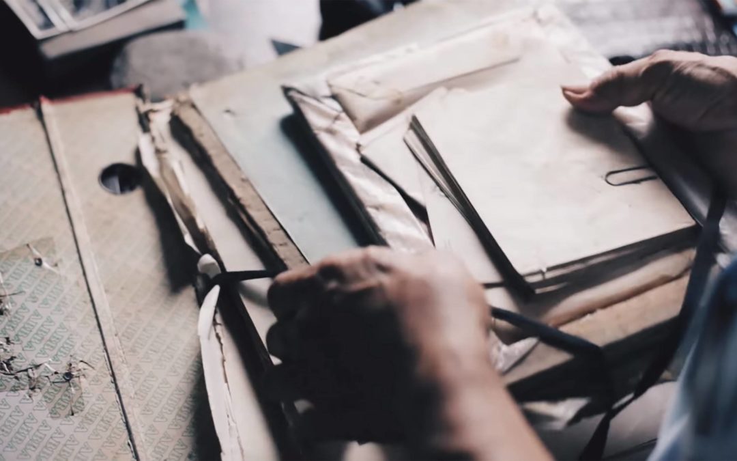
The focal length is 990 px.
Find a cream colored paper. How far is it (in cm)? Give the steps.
Location: (545, 173)
Opposite edges: (428, 107), (669, 233)
Span in the image = √((669 - 428)² + (233 - 107)²) = 272 px
Real span ≈ 12.5 cm
Depth = focal length × real span / span in the image = 990 × 12.5 / 272 = 45.5 cm
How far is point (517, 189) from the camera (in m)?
0.449
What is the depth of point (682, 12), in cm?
60.2
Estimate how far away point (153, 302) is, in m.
0.463
